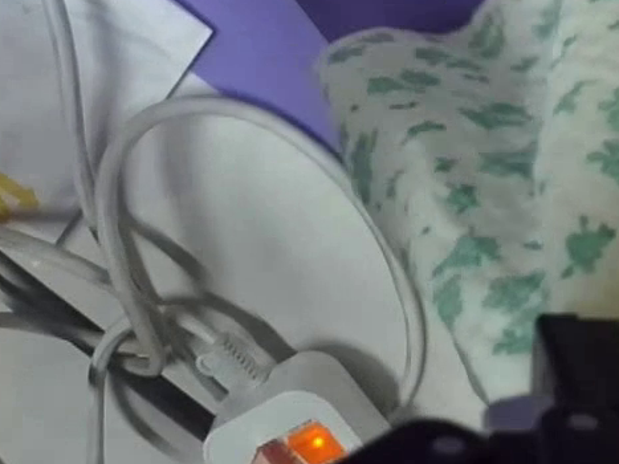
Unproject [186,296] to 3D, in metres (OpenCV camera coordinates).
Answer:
(-0.060, 0.032, 0.493)

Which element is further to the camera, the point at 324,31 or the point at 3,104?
the point at 3,104

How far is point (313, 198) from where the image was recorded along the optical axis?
1.494ft

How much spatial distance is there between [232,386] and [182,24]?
0.181m

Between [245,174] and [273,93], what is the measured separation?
1.66 inches

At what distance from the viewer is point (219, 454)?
46.7 centimetres

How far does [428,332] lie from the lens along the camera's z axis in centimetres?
47.2

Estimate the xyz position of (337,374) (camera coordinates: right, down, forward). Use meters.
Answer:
(0.014, 0.069, 0.468)

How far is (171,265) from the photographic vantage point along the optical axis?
48.7 centimetres

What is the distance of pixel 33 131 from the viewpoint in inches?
18.02

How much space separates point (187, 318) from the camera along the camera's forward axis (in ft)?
1.604

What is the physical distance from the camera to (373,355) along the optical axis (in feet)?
1.587

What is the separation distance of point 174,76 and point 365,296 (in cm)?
13.5

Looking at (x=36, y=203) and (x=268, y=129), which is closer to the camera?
(x=268, y=129)

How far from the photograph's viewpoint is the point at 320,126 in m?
0.441

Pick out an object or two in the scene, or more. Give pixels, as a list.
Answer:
- cloth (617, 122)

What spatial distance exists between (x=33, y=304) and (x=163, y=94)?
0.142m
